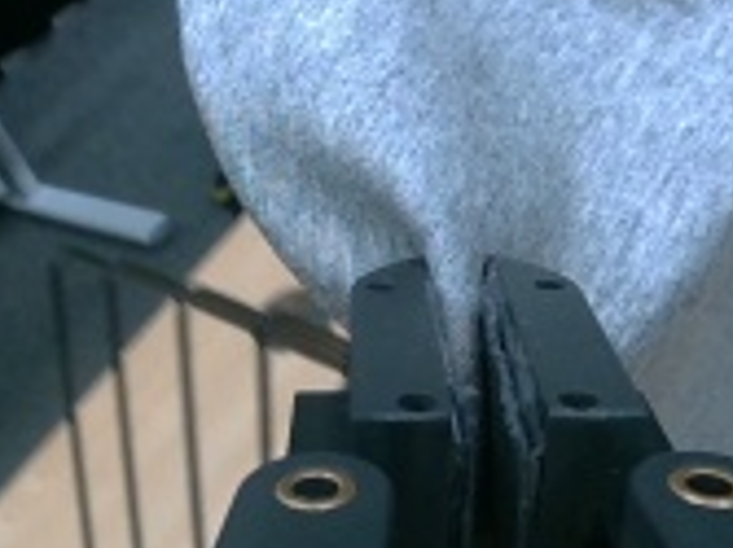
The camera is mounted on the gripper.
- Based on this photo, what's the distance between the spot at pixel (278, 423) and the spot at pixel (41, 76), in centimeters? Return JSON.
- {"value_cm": 204.8}
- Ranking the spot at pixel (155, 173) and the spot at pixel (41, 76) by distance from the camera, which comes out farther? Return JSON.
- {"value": "spot at pixel (41, 76)"}
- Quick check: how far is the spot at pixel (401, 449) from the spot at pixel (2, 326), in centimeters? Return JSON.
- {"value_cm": 170.5}
